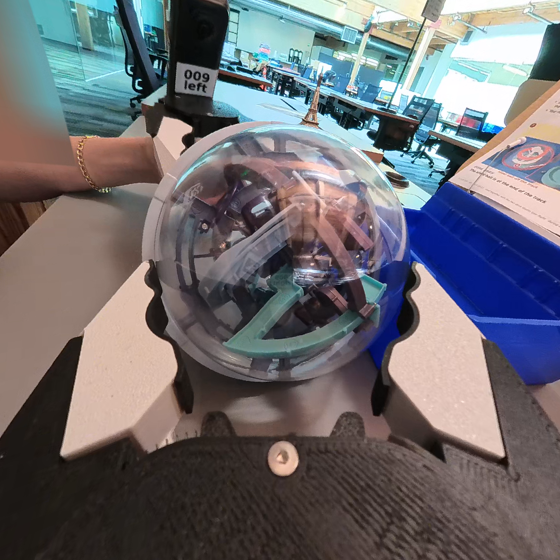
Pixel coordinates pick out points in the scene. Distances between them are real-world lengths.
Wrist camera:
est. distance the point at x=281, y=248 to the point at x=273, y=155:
1.9 inches
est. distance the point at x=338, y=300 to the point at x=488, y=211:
12.7 inches
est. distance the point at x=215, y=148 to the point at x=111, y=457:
5.1 inches
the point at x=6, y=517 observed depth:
1.8 inches
